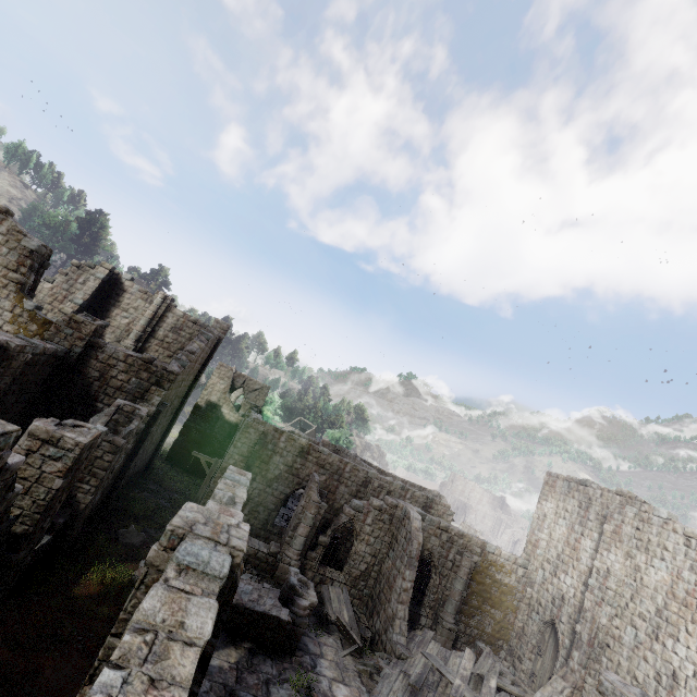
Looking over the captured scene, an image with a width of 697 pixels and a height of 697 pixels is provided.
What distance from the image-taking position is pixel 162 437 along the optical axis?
89.5ft

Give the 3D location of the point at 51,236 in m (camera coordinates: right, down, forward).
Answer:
(-42.02, -15.81, 49.34)

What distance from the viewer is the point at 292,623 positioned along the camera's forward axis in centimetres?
1360

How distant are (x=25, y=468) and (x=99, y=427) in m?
1.86

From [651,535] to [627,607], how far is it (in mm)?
3620

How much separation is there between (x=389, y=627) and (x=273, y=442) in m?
11.9

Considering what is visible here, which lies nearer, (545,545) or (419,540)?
(419,540)

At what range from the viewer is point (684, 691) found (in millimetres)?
13906

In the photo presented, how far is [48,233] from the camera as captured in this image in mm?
49906

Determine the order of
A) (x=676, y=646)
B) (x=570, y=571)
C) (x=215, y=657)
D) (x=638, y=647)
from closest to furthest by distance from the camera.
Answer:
(x=215, y=657) → (x=676, y=646) → (x=638, y=647) → (x=570, y=571)

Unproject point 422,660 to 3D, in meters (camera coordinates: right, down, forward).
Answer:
(3.18, 13.48, 15.05)

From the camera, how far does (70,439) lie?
9.47m

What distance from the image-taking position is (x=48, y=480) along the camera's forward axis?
30.3 ft

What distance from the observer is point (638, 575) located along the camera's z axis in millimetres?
17062

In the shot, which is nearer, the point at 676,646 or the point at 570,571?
the point at 676,646

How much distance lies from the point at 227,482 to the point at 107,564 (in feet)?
30.2

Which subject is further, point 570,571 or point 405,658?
point 570,571

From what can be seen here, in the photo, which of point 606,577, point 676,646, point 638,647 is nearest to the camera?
point 676,646

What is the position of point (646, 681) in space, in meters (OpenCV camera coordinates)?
(12.87, 14.37, 15.05)

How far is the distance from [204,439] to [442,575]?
24.8 meters

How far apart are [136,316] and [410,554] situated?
25.9 metres

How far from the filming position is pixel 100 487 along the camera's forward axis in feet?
46.0

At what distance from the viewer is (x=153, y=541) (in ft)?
57.7
